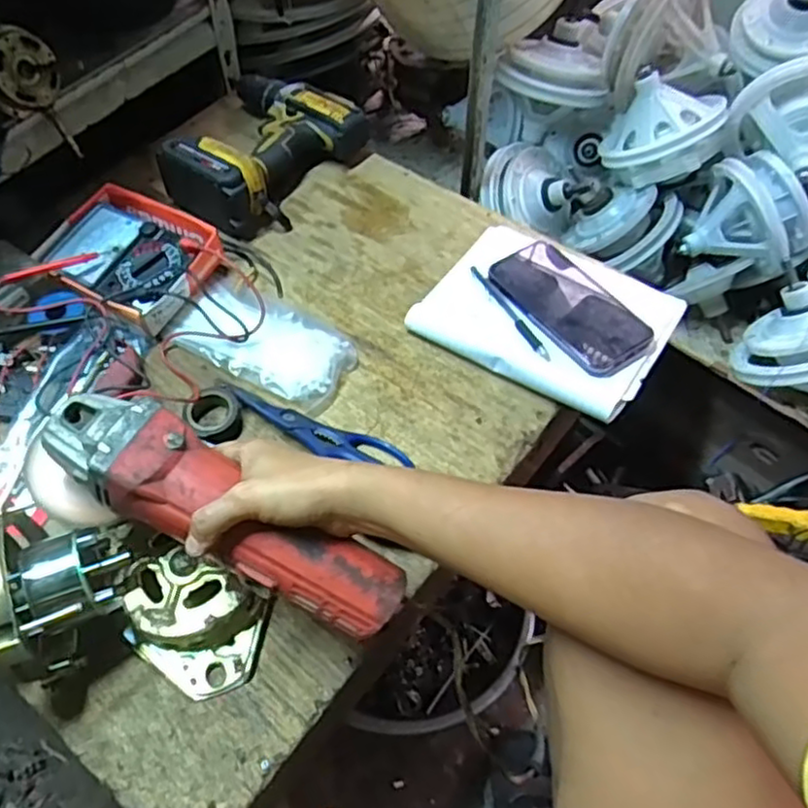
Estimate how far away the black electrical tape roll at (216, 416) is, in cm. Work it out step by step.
Edge pixels: (182, 416), (243, 416)
Real size parallel to the image plane: about 5.6 cm
Size in the image = 243 - 182 = 61 px
Focal length: about 710 px
Distance from the camera = focal length * real size / size in the image = 710 * 5.6 / 61 = 65.2 cm
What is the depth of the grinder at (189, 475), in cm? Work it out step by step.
Edge pixels: (55, 406), (380, 628)
Real size parallel to the image plane: about 26.8 cm
Size in the image = sqrt((380 - 55)^2 + (628 - 406)^2) = 394 px
Distance from the camera = focal length * real size / size in the image = 710 * 26.8 / 394 = 48.3 cm
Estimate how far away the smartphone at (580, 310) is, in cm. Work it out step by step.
Edge pixels: (508, 255), (633, 363)
Real size parallel to the image plane: about 16.3 cm
Size in the image = sqrt((633 - 508)^2 + (363 - 255)^2) = 165 px
Distance from the camera = focal length * real size / size in the image = 710 * 16.3 / 165 = 70.1 cm
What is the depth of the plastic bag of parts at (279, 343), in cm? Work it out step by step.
Edge pixels: (179, 315), (333, 400)
Real size parallel to the image plane: about 17.4 cm
Size in the image = sqrt((333 - 179)^2 + (400 - 315)^2) = 176 px
Distance from the camera = focal length * real size / size in the image = 710 * 17.4 / 176 = 70.2 cm
